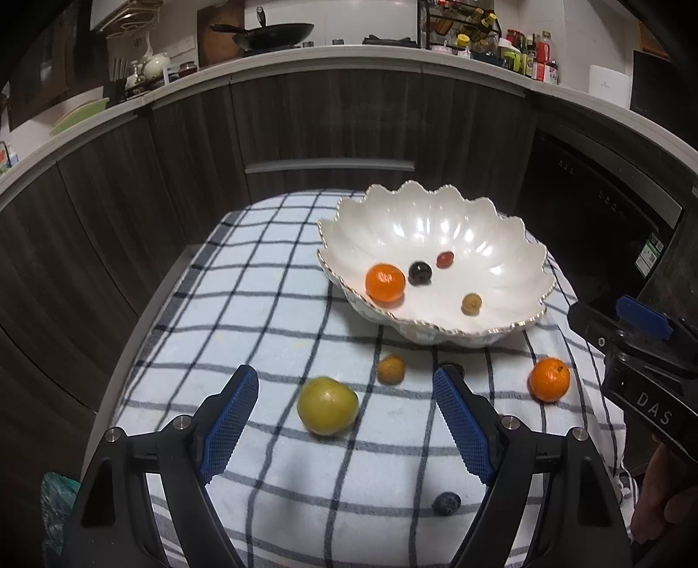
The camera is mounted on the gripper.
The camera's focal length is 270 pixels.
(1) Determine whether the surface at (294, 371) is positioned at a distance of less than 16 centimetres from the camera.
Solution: nope
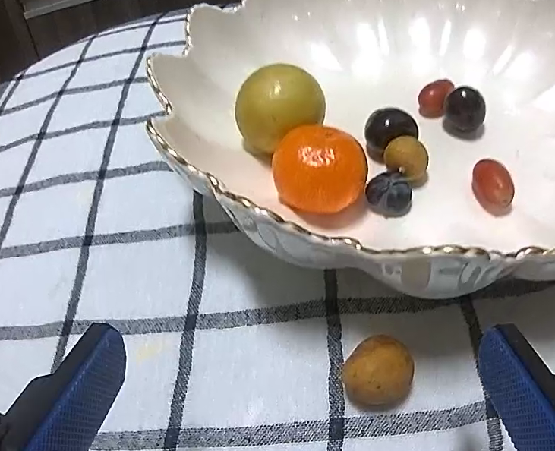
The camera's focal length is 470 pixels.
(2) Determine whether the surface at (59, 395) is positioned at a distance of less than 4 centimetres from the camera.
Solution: nope
